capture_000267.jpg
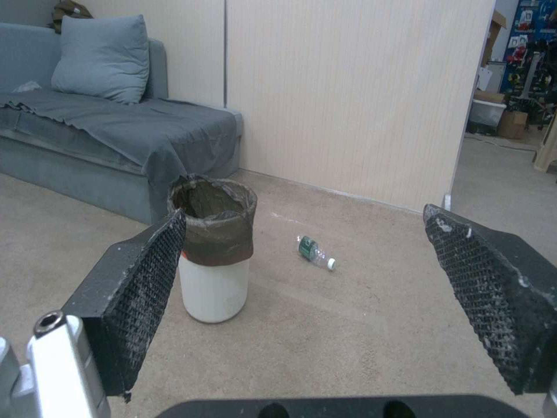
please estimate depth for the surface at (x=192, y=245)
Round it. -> The surface at (x=192, y=245) sits 0.71 meters from the camera.
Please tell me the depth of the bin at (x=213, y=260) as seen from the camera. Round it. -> From the lens, the bin at (x=213, y=260) is about 0.72 meters away.
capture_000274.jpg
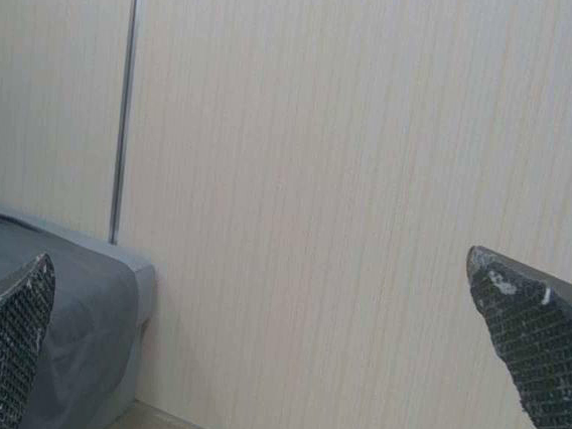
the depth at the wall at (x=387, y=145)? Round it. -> The depth of the wall at (x=387, y=145) is 1.01 meters.
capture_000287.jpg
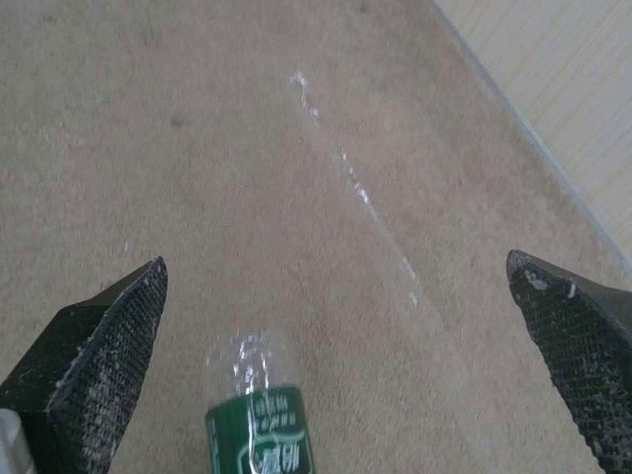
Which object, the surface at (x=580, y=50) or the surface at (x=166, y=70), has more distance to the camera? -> Out of the surface at (x=580, y=50) and the surface at (x=166, y=70), the one further from the camera is the surface at (x=580, y=50).
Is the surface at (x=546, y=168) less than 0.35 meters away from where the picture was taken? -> no
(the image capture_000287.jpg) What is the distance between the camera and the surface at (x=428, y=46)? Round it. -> The distance between the lens and the surface at (x=428, y=46) is 0.63 meters.
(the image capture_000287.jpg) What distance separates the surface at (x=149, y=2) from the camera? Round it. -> The photo places the surface at (x=149, y=2) at a depth of 0.39 meters.
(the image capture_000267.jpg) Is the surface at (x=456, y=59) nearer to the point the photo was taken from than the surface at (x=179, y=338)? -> no
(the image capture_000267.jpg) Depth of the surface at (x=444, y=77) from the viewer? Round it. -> From where the picture was taken, the surface at (x=444, y=77) is about 1.34 meters away.
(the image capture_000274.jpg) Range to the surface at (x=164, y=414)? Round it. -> In camera coordinates, the surface at (x=164, y=414) has a depth of 1.15 meters.
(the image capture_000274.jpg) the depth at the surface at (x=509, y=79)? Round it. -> The distance between the lens and the surface at (x=509, y=79) is 0.95 meters.
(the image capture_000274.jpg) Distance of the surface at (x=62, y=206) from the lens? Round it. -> In camera coordinates, the surface at (x=62, y=206) has a depth of 1.18 meters.
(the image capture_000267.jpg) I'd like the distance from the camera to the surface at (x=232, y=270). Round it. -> The surface at (x=232, y=270) appears at a camera distance of 0.77 meters.
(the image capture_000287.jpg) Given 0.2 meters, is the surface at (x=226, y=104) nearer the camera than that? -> no
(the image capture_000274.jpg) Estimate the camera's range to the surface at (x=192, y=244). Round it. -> The surface at (x=192, y=244) has a depth from the camera of 1.11 meters.
